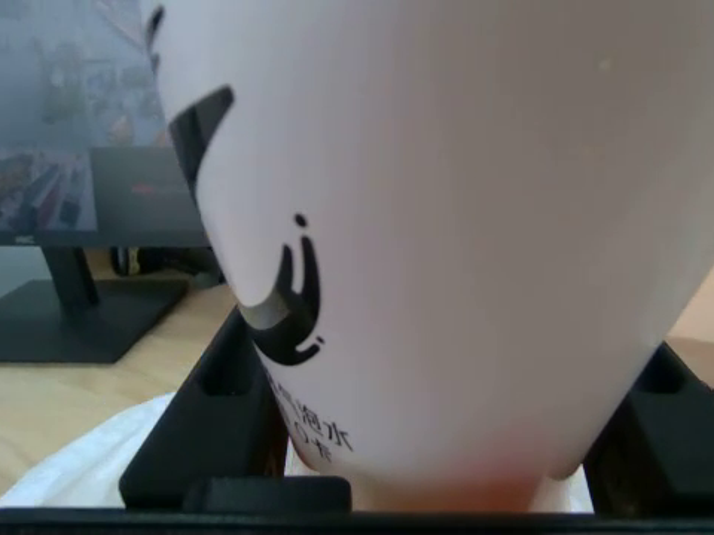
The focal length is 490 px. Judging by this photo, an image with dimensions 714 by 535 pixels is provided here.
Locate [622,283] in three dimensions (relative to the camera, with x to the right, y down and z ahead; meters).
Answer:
(0.029, 0.002, 0.052)

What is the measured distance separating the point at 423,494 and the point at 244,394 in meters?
0.033

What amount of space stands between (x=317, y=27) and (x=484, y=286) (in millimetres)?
30

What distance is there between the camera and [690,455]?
0.065 meters

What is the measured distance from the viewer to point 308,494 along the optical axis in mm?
62

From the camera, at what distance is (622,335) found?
5.8 centimetres

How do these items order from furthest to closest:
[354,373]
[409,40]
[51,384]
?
1. [51,384]
2. [354,373]
3. [409,40]

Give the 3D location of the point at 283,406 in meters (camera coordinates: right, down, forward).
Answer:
(-0.012, 0.022, 0.079)

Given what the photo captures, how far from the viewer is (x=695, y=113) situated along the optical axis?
42 mm

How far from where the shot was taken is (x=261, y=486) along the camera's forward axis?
6.3 centimetres

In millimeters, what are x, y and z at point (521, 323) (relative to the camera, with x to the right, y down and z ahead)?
(19, 6, 54)

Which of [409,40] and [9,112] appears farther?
[9,112]

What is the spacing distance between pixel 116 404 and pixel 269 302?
449mm

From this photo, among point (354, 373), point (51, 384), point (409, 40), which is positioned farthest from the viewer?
point (51, 384)

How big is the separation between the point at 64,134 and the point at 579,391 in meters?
0.577

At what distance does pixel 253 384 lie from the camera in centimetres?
8.5

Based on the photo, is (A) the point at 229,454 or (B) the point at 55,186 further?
(B) the point at 55,186

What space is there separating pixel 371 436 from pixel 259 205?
0.120 feet

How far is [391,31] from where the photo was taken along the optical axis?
4.0 cm

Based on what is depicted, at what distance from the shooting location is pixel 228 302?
618 millimetres

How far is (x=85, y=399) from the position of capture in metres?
0.457

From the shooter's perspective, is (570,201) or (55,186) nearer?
(570,201)

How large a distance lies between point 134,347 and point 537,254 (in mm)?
555
